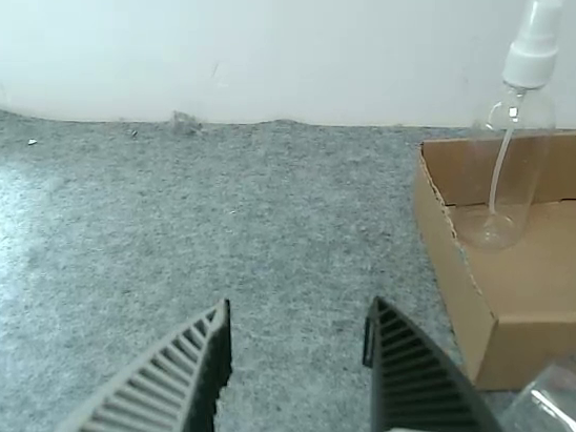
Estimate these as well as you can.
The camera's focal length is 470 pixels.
### Report the depth value at the white wall @ 261,41. Answer in centimetres.
54.3 cm

### I want to know how far pixel 206,89 is from the camera. Answer in centimetres.
58.9 cm

### What's the straight distance from pixel 84,114 over to the white wall @ 261,41, in centimetres?
26.5 cm

### Depth ordering question: pixel 168,382 in front of pixel 348,274 relative to the camera? (Y/N)
Y

### Estimate depth: pixel 84,114. Answer in centimetres.
63.5 cm

### Which one is more distant from the lens: pixel 20,162 or pixel 373,271?
pixel 20,162

### How far is pixel 514,6 from where the picture was taken, in centimetres?
47.8 cm

